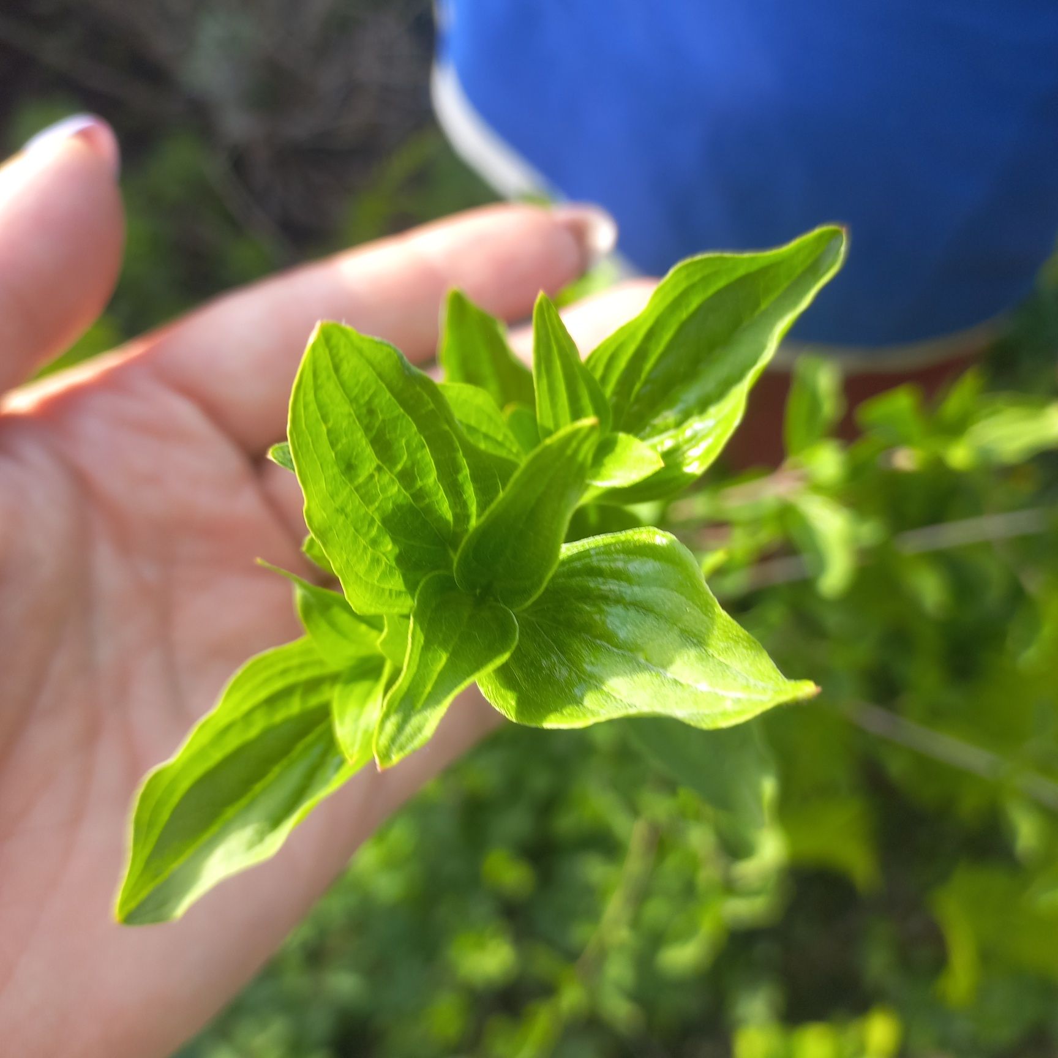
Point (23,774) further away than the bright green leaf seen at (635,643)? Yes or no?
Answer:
yes
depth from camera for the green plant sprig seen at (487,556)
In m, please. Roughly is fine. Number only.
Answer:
0.14
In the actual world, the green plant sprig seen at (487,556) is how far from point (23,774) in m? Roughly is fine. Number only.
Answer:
0.10
